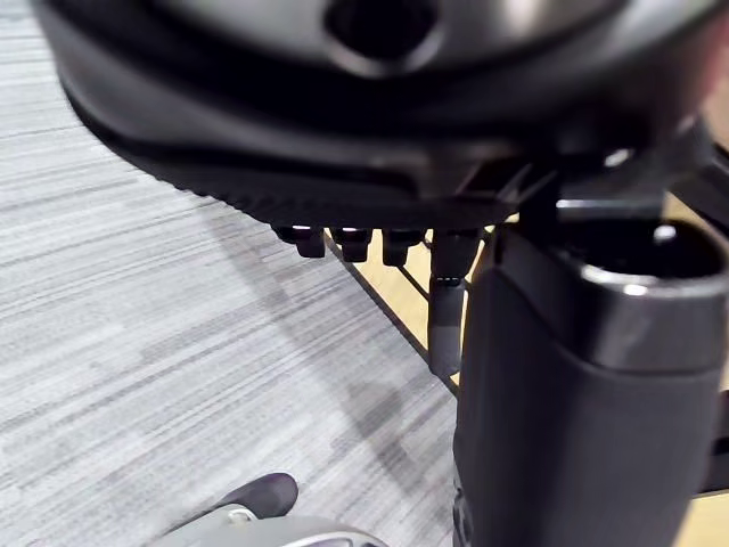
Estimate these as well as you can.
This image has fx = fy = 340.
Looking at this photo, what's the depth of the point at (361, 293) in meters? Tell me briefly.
0.805 metres from the camera.
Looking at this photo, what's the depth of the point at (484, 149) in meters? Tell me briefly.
0.041 metres from the camera.
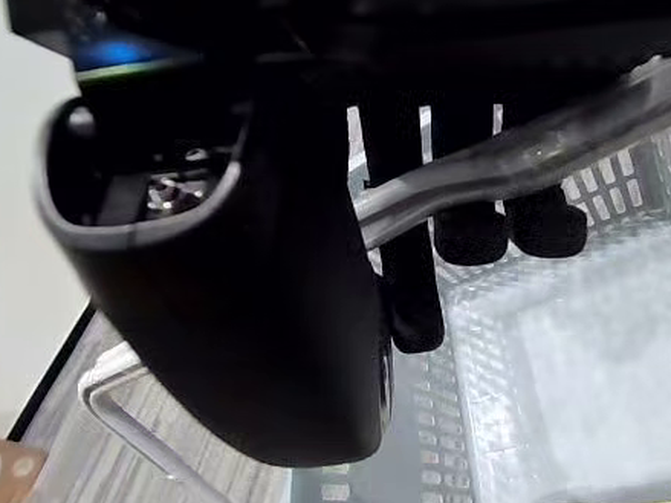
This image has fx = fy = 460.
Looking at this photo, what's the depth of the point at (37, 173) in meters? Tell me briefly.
0.061 metres from the camera.
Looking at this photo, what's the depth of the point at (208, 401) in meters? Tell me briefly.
0.075 metres from the camera.
